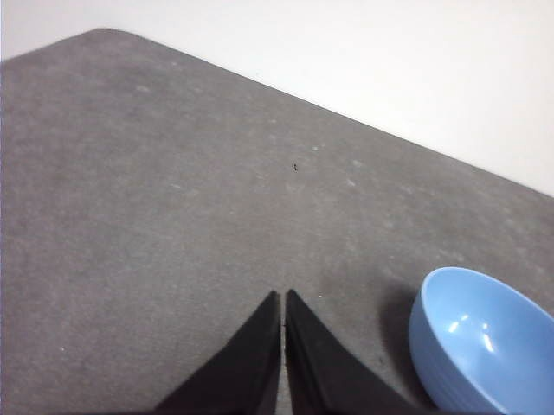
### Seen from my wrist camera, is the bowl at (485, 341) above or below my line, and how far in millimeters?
down: 137mm

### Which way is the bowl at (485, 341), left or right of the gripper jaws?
right

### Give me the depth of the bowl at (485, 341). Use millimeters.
312mm

